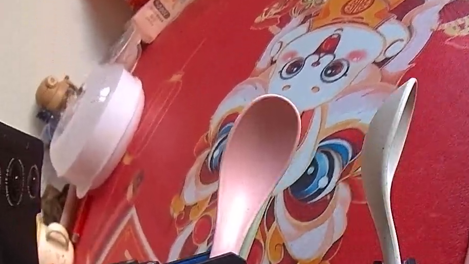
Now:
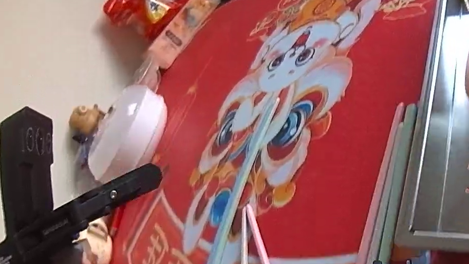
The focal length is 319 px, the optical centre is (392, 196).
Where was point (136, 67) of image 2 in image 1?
[116, 38]
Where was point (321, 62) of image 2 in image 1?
[360, 85]
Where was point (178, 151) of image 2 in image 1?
[155, 157]
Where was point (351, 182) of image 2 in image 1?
out of view
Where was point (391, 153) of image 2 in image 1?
out of view
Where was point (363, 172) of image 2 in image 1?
out of view
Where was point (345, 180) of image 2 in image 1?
out of view
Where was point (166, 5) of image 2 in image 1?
out of view
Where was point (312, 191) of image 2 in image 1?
out of view
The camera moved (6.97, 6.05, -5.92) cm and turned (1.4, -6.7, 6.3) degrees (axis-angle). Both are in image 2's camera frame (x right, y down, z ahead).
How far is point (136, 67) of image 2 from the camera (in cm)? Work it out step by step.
Match in image 1: (116, 38)
Lens distortion: too large to triangulate
Depth by eye ≈ 63.7 cm
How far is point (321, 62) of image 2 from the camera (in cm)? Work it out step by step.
Match in image 1: (360, 85)
Lens distortion: too large to triangulate
Depth by eye ≈ 31.3 cm
